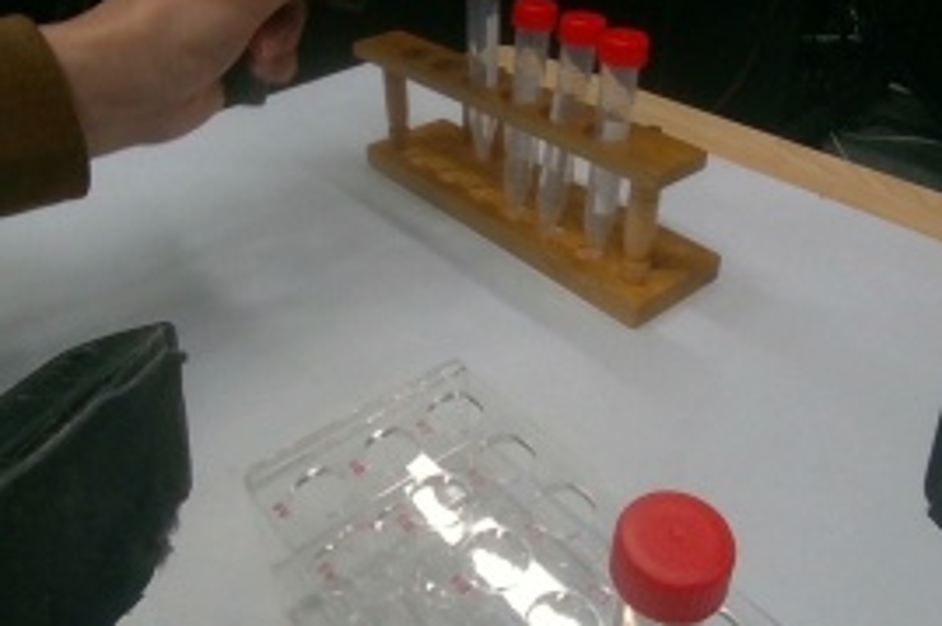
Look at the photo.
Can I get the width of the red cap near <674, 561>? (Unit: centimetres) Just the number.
2.1
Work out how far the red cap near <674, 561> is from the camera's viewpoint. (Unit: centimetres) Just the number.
12.8
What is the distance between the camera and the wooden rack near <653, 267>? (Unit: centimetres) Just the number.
39.3
